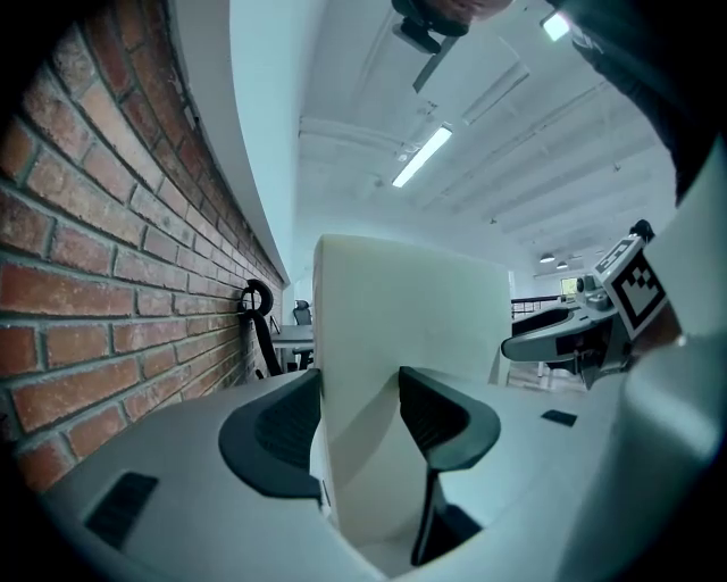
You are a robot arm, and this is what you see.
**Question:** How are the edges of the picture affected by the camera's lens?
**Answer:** The wide fisheye lens bends straight lines and leaves the corners black.

**Question:** Note to self: check how much farther the point at (416, 221) is from the camera than the slab @ (409, 331).
**Answer:** 350.5 centimetres

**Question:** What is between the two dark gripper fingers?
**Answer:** A white, block-like object is between the two dark fingers.

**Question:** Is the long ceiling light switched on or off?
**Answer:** The long ceiling light is switched on.

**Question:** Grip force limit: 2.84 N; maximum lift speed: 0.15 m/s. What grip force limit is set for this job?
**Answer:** 2.84 N

**Question:** Give me the range from the camera to the point at (335, 422).
**Answer:** 9.3 centimetres

**Question:** Checking: how far is the point at (364, 219) from my camera right now?
**Answer:** 328.1 centimetres

